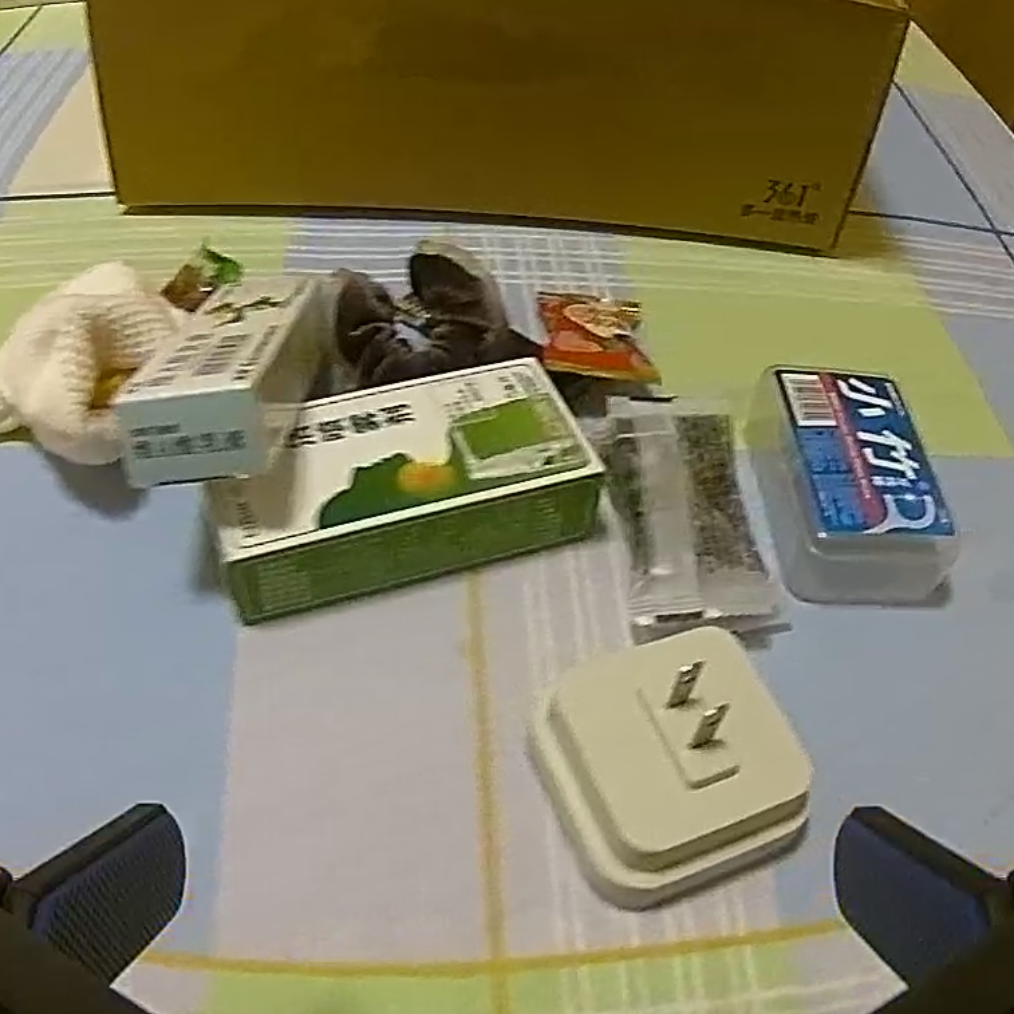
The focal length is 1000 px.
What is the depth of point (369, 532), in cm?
28.0
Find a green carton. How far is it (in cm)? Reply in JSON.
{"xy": [397, 485], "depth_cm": 28.8}
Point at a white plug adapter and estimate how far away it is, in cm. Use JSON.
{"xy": [669, 778], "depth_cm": 24.1}
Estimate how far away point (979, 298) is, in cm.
44.3
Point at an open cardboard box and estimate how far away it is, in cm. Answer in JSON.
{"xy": [490, 82], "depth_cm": 37.2}
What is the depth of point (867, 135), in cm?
39.0
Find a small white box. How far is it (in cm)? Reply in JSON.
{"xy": [219, 383], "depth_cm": 24.7}
